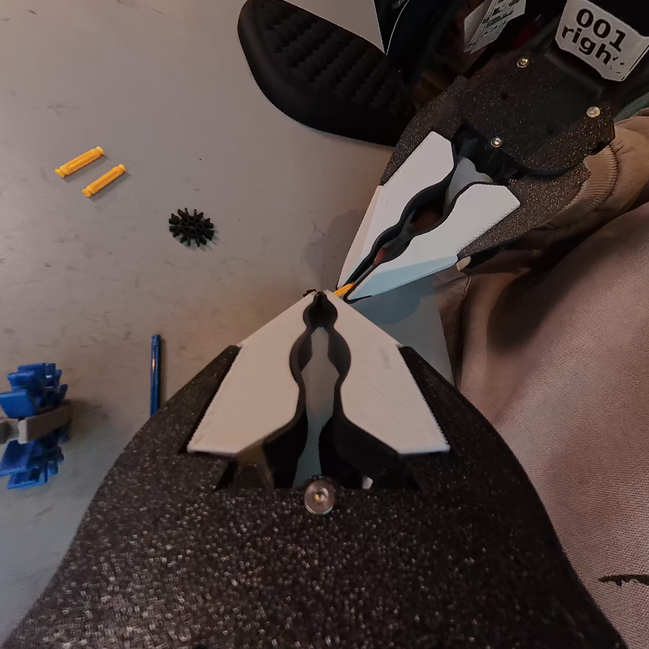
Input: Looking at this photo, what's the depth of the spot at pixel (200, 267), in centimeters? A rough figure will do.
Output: about 15 centimeters
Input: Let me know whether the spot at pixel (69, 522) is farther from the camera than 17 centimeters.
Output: no
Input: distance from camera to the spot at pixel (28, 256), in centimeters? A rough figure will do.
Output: about 12 centimeters
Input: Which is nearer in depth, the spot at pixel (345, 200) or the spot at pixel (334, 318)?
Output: the spot at pixel (334, 318)
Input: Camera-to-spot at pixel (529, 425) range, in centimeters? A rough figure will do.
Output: about 16 centimeters
